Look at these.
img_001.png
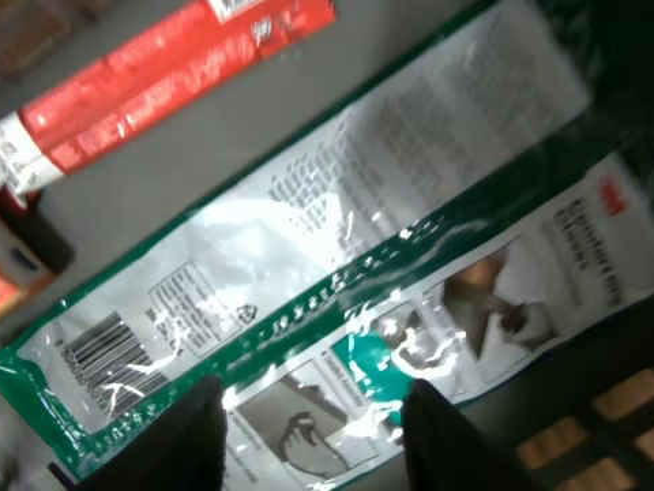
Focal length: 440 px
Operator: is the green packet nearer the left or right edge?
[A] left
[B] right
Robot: [B]
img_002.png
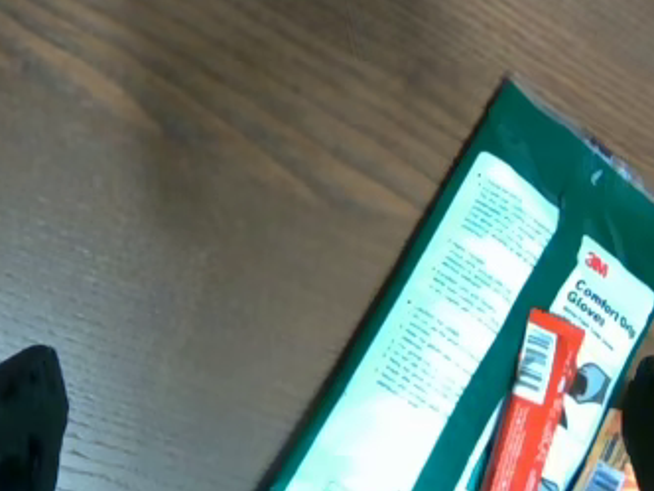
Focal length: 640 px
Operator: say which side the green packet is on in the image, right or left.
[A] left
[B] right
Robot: [B]
